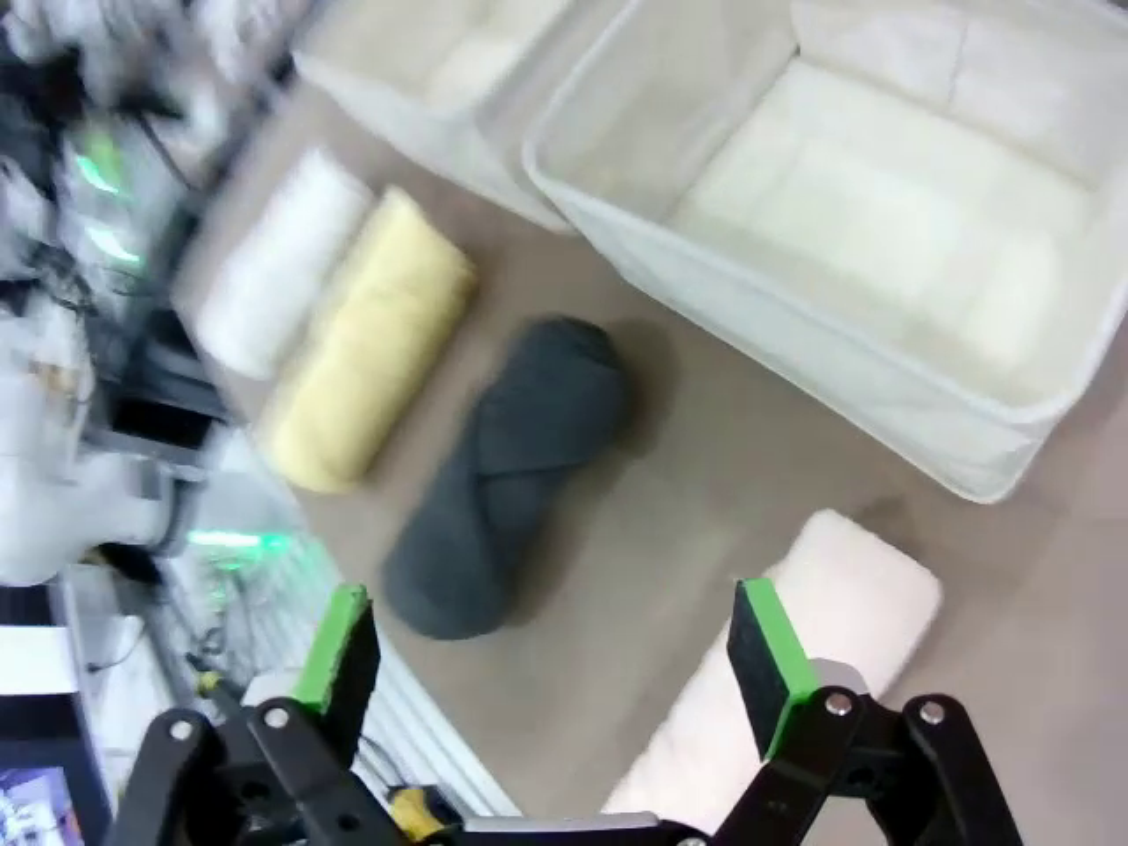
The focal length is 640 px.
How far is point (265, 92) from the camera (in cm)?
137.8
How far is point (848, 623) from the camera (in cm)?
24.0
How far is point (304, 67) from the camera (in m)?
0.453
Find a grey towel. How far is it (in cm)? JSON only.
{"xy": [554, 406], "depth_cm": 34.2}
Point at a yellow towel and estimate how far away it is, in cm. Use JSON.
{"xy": [385, 321], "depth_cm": 43.5}
